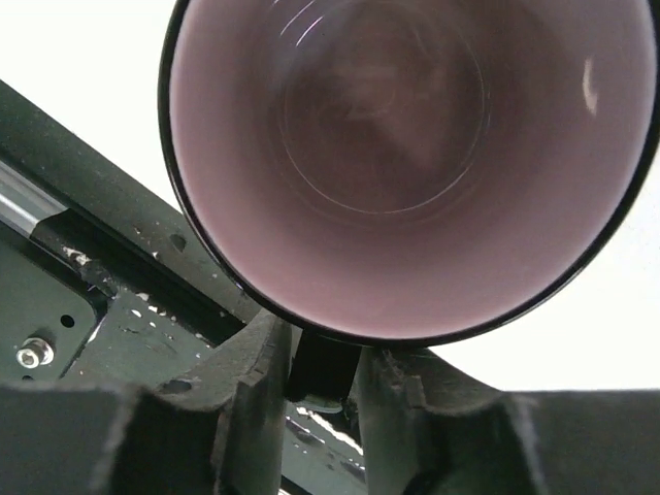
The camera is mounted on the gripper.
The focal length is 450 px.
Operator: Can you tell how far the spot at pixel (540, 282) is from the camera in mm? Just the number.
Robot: 88
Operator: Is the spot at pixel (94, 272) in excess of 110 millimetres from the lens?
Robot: Yes.
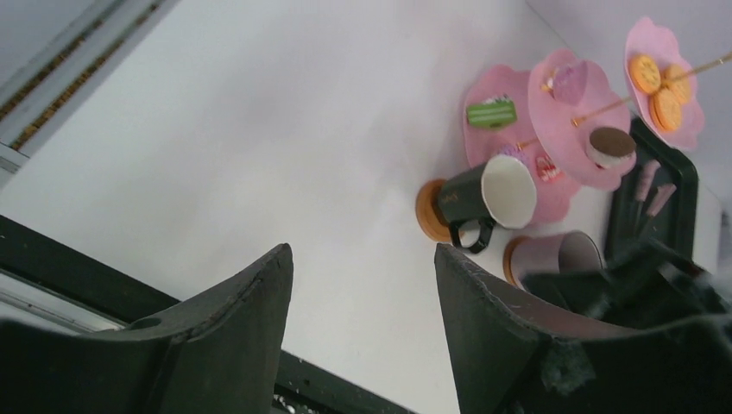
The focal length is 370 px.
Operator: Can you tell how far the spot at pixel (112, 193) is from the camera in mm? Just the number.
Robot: 350
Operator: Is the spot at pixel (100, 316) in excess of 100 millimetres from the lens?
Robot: Yes.
